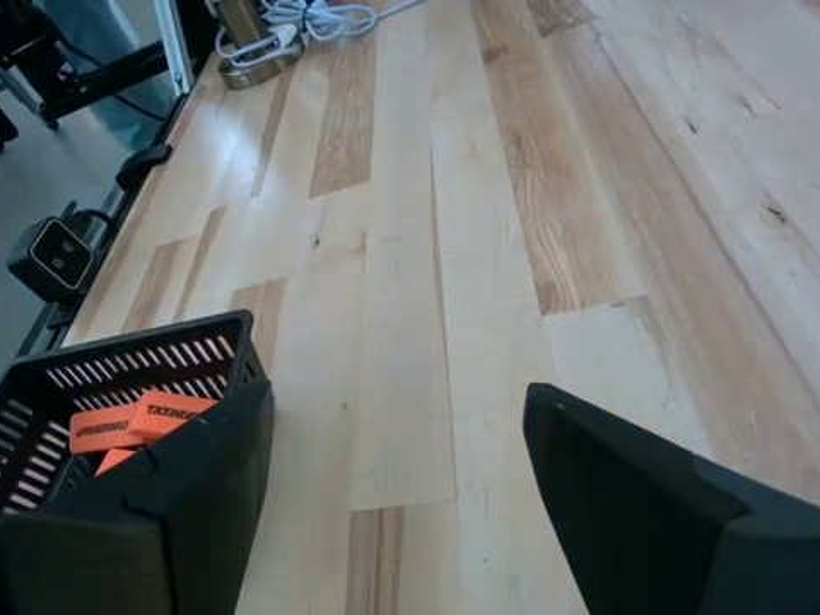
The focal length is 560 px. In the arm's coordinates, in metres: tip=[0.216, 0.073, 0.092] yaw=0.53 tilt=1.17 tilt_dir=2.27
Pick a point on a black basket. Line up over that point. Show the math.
Black basket: at (193, 357)
Spot straight below the gripper: (504, 583)
Offset right in the image ≈ -0.120 m
Offset up in the image ≈ 0.104 m
Image right, in the arm's axes = (cos(yaw), sin(yaw)) = (cos(0.53), sin(0.53)) = (0.863, 0.506)
Image up, in the arm's axes = (-sin(yaw), cos(yaw)) = (-0.506, 0.863)
Move = offset right × image right + offset up × image up = -0.120 × (0.863, 0.506) + 0.104 × (-0.506, 0.863) = (-0.156, 0.029) m
Target = tip + move = (0.216, 0.073) + (-0.156, 0.029) = (0.060, 0.102) m
Length of the move = √((-0.156)² + 0.029²) = 0.159 m
Lined up before the move (within 0.02 m)? 0.159 ≥ 0.02, so no
